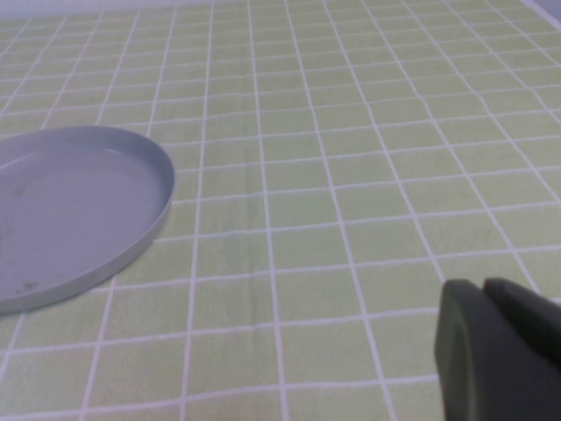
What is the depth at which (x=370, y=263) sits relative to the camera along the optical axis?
0.314m

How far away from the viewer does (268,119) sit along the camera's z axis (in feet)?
1.465

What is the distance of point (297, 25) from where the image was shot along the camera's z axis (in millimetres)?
599

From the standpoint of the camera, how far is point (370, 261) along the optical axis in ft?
1.033

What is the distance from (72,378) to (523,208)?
0.946ft

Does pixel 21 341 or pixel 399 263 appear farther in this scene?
pixel 399 263

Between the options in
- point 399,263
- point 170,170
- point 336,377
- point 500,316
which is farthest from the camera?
point 170,170

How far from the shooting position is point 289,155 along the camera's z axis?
40.5cm

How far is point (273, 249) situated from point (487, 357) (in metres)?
0.247

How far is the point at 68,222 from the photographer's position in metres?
0.352

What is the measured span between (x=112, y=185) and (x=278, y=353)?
0.613ft

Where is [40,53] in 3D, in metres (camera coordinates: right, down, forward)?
(-0.248, -0.174, 0.569)

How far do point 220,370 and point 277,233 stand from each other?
104mm

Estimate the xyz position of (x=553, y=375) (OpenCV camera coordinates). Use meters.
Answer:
(0.040, 0.023, 0.076)

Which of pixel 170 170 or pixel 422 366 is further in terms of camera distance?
pixel 170 170

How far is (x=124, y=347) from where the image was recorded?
275 millimetres

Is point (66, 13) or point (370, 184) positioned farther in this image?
point (66, 13)

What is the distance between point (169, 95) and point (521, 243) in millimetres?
323

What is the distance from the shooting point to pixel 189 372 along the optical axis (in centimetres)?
26.2

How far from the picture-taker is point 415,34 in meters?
0.566

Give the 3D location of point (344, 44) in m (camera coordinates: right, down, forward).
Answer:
(0.075, -0.181, 0.556)

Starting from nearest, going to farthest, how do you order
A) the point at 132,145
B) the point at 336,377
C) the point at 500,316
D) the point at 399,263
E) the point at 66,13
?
the point at 500,316 < the point at 336,377 < the point at 399,263 < the point at 132,145 < the point at 66,13
